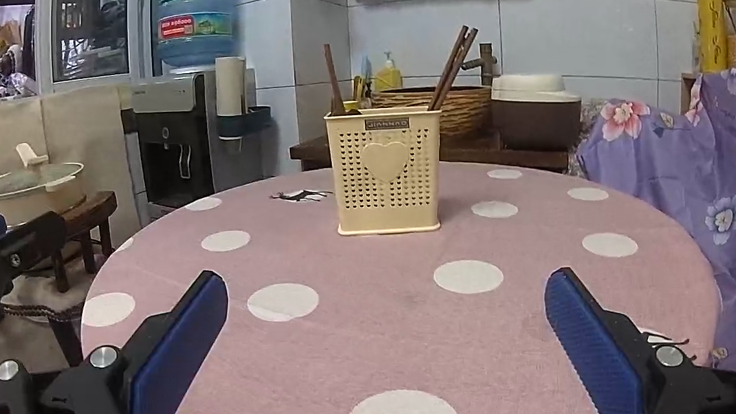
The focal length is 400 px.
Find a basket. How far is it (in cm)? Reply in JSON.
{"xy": [383, 152], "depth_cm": 47.6}
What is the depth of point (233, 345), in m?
0.280
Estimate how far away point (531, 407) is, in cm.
20.1
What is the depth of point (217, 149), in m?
1.078
